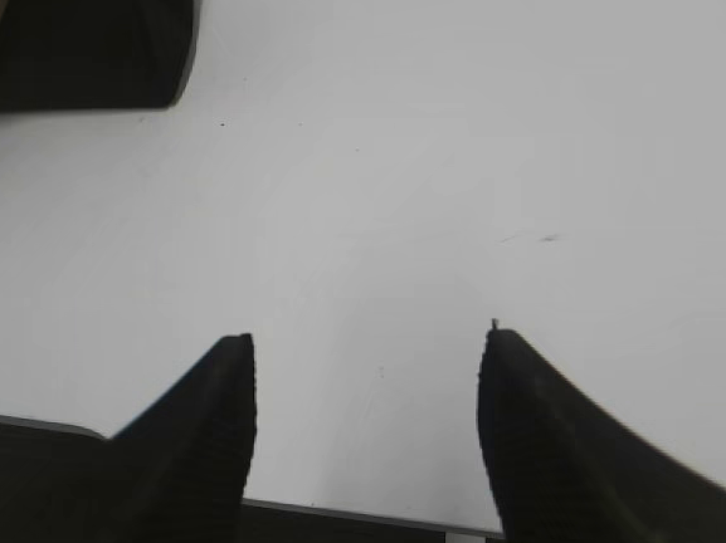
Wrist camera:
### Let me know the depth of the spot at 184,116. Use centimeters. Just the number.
38.5

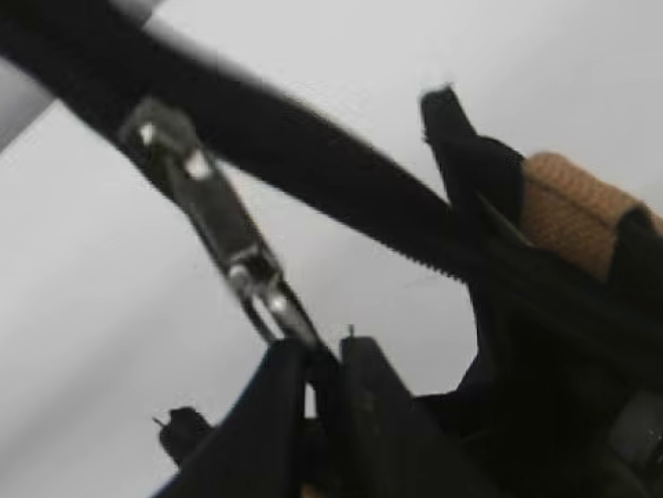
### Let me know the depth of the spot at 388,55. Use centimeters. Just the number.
44.2

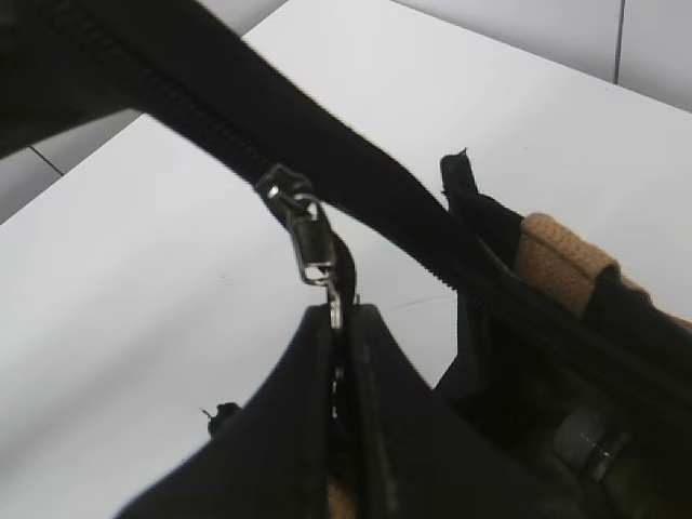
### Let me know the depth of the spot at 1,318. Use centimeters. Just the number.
47.5

